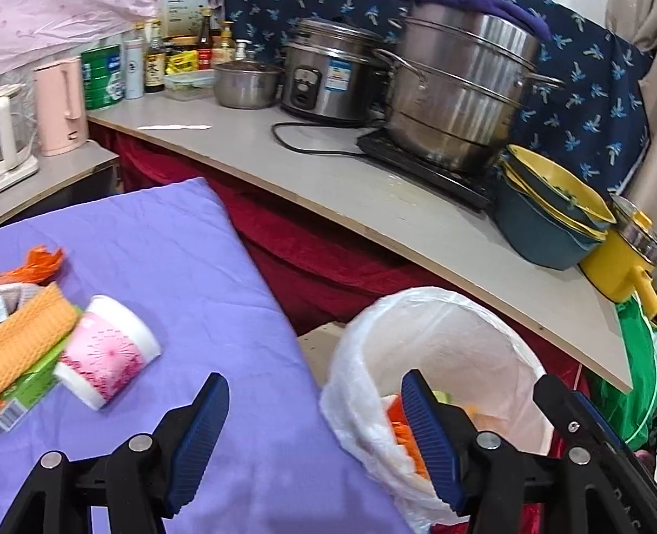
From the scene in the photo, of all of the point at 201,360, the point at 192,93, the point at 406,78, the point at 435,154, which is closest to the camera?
the point at 201,360

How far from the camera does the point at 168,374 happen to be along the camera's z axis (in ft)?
0.87

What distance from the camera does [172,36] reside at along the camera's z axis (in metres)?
0.84

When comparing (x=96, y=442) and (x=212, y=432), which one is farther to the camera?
(x=96, y=442)

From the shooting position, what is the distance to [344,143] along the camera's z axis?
2.233 ft

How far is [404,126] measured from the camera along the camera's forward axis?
57.3 centimetres

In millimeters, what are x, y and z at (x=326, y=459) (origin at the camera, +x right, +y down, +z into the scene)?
(0, 159, 243)

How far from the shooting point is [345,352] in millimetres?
278

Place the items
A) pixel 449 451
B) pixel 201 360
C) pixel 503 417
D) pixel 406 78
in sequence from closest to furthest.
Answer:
pixel 449 451 → pixel 201 360 → pixel 503 417 → pixel 406 78

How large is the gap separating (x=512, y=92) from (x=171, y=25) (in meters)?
1.06

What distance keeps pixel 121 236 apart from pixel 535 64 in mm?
732

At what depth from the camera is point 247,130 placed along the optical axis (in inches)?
25.59

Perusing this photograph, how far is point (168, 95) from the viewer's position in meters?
0.79

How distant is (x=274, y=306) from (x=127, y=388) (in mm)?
179

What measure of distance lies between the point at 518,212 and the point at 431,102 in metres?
0.23

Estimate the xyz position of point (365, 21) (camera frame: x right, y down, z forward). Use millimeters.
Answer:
(116, -710, 768)

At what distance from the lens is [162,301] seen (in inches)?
12.72

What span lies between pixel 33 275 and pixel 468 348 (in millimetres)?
537

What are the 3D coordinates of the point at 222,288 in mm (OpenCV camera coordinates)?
(-118, 23, 358)

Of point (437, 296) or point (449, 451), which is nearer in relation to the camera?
point (449, 451)

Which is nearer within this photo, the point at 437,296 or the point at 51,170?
the point at 437,296

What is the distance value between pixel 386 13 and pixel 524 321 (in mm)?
856

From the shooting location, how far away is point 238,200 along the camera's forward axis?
0.62 meters
